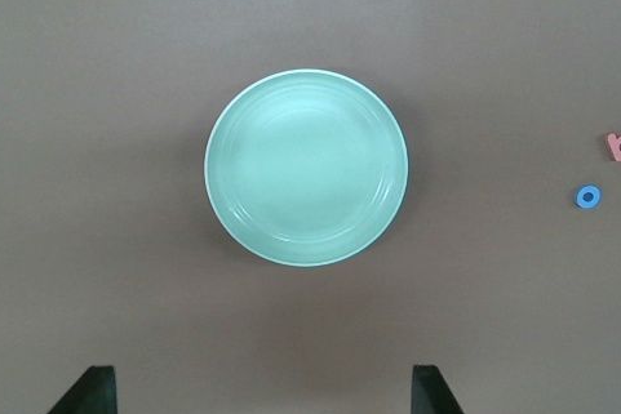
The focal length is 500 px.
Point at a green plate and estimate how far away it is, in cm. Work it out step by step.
Location: (306, 161)
Edge pixels: (205, 167), (407, 167)
Size in the image = 407 - 205 = 202 px
Physical size: about 19.7 cm
Depth = focal length * physical size / size in the image = 500 * 19.7 / 202 = 48.8 cm
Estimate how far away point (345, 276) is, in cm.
54.6
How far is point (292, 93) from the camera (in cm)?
48.7
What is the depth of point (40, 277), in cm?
53.8
